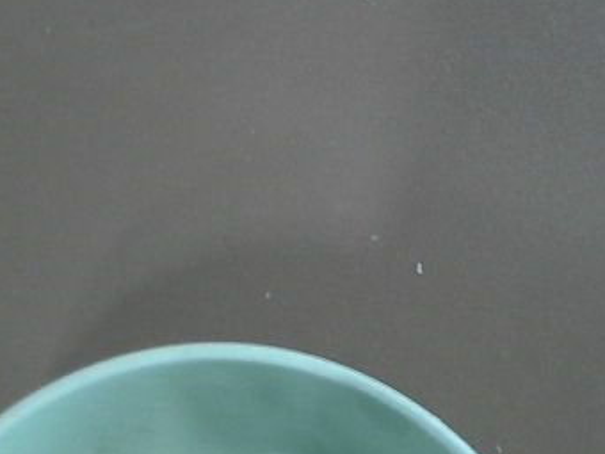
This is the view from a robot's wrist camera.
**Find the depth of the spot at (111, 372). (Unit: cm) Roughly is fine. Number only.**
17

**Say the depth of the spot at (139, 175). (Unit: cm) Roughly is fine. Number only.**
22

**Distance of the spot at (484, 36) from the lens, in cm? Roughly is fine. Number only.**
21

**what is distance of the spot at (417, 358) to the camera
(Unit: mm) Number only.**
199

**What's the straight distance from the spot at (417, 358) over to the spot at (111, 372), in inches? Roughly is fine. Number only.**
3

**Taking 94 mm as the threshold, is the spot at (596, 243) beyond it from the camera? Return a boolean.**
true

